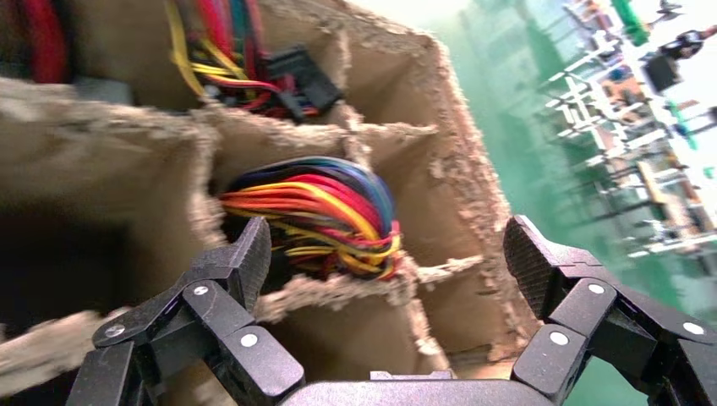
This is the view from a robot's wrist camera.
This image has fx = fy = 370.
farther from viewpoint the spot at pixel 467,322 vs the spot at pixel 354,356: the spot at pixel 467,322
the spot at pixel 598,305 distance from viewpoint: 9 centimetres
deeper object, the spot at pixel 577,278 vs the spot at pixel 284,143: the spot at pixel 284,143
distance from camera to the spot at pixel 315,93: 22 centimetres
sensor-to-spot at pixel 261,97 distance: 20 centimetres
